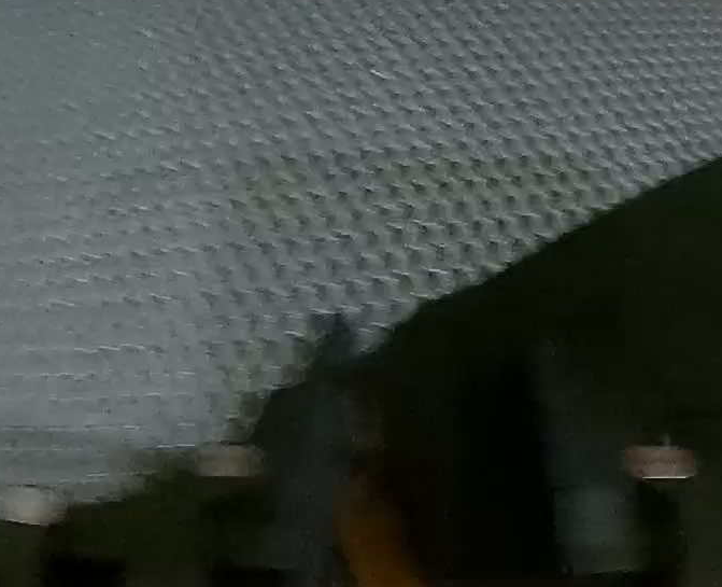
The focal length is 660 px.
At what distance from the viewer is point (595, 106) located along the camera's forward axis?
15.8 centimetres

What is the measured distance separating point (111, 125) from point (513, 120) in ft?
0.324

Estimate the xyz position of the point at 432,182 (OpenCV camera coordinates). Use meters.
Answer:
(0.016, -0.025, 0.149)

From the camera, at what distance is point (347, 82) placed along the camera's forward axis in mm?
157

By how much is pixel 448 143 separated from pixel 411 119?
0.011 meters

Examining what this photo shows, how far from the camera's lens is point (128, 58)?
157 mm

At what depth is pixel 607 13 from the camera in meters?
0.170

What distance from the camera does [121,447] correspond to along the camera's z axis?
0.126 meters

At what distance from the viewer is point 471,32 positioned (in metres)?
0.164

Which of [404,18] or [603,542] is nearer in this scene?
[603,542]

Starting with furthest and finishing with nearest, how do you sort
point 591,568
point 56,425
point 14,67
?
point 14,67
point 56,425
point 591,568

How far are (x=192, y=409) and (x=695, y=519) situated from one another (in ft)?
0.310

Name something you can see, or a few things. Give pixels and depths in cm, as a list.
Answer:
- mat [58, 187]: 14.4 cm

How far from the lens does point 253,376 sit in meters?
0.133

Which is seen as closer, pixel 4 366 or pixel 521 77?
pixel 4 366

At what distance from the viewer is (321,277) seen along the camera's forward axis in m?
0.140

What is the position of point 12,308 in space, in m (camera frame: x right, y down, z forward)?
(-0.077, 0.007, 0.134)
